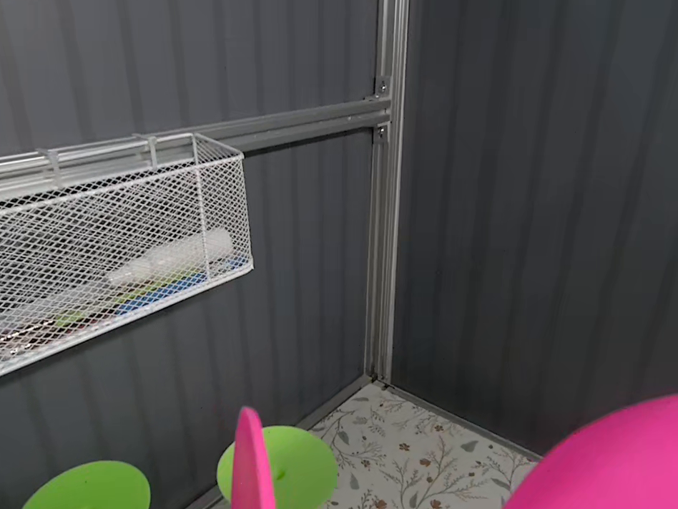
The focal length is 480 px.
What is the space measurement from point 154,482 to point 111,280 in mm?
324

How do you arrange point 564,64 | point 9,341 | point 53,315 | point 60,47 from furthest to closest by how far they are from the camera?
point 564,64 > point 60,47 > point 53,315 > point 9,341

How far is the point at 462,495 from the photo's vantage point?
66.2cm

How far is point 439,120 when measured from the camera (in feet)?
2.531

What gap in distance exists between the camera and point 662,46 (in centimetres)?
59.3

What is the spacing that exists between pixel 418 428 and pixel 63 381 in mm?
545

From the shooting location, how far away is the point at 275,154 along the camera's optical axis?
25.64 inches

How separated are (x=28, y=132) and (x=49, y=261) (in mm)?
125

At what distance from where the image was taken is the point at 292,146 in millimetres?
673

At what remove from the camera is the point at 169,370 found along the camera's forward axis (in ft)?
1.895

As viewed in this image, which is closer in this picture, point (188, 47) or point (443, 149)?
point (188, 47)

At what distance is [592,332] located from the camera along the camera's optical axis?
0.705 meters

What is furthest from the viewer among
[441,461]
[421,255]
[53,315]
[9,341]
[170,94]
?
[421,255]

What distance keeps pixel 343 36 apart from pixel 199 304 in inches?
15.84

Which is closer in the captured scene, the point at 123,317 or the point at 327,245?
the point at 123,317

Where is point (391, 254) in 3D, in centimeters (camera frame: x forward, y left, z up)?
(87.7, -8.6, -0.5)

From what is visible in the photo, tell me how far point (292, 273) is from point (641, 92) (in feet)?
1.527

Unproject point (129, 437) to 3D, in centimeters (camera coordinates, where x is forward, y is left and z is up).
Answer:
(54.8, 26.1, -21.3)

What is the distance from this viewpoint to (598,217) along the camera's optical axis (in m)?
0.668

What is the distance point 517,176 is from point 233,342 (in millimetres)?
449

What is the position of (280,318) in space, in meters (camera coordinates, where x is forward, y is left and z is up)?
(0.729, 0.094, -0.094)

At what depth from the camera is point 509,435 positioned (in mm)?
826

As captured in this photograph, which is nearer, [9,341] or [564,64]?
[9,341]
